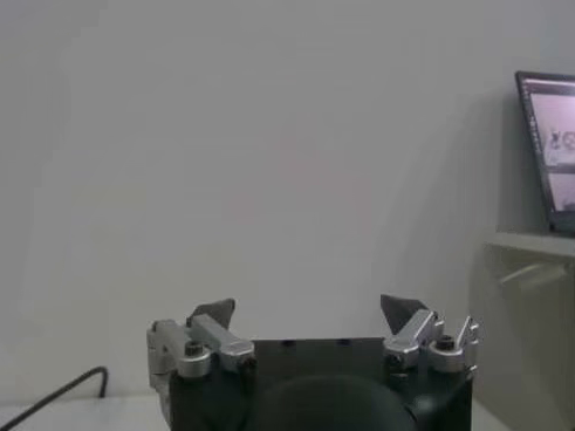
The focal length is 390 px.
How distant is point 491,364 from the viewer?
2.336ft

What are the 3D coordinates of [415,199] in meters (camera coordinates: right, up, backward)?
(0.222, 0.027, -0.666)

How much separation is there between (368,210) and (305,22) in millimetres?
314

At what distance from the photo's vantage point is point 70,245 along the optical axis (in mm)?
552

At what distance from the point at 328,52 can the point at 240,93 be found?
159 millimetres

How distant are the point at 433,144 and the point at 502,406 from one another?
51.6 cm

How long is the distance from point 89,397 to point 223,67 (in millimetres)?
527

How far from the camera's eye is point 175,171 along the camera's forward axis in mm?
574

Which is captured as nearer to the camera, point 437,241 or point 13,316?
point 13,316

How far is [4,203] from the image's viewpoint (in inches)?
20.91

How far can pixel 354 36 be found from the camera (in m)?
0.629

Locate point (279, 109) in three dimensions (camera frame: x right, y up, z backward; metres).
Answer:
(-0.012, 0.164, -0.605)

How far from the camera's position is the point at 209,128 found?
0.581m

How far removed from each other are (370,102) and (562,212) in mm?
354

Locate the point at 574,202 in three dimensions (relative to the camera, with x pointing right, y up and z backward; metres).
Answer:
(0.464, 0.022, -0.608)

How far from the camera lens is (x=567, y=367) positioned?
0.650 meters

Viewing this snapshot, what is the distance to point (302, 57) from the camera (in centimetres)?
61.0

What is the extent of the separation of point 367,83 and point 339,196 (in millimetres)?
191

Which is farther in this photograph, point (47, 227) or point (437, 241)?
point (437, 241)

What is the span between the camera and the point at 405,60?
0.651 meters
